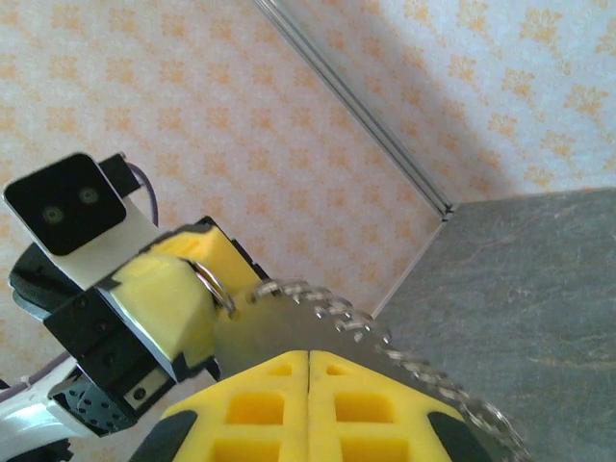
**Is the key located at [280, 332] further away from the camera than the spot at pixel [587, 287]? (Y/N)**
N

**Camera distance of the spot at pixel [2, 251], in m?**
0.658 meters

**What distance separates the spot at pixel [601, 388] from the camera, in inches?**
15.8 inches

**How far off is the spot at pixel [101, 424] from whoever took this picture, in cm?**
29.0 centimeters

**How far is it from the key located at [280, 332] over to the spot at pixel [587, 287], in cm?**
52.2 centimeters

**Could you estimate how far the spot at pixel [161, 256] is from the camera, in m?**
0.163 meters

